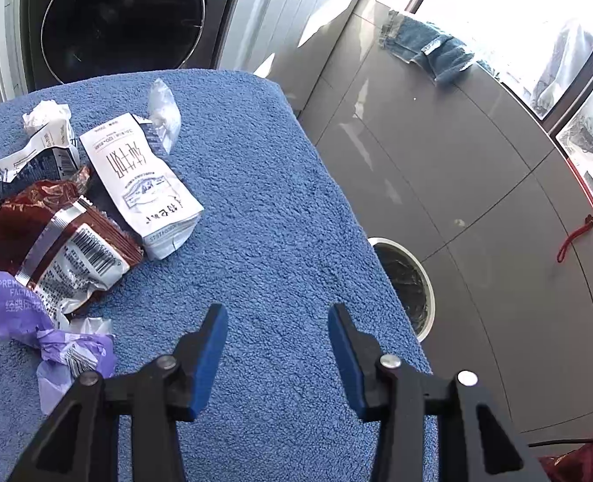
* **the blue towel-covered table at x=273, y=216 camera range:** 0.24 metres
* **the white pouch at x=141, y=185 depth:** 0.17 metres
* **the brown wrapper at x=57, y=247 observed depth:** 0.11 metres
* **camera depth of the round bin at x=407, y=286:** 0.63 metres
* **the spot at pixel x=361, y=163 compared to the spot at pixel x=80, y=99, nearer:** The spot at pixel x=80, y=99
* **estimated depth of the spot at pixel x=346, y=115:** 0.87 metres
* **estimated depth of the spot at pixel x=381, y=324:** 0.23 metres
* **depth at the spot at pixel x=372, y=343:** 0.09 metres
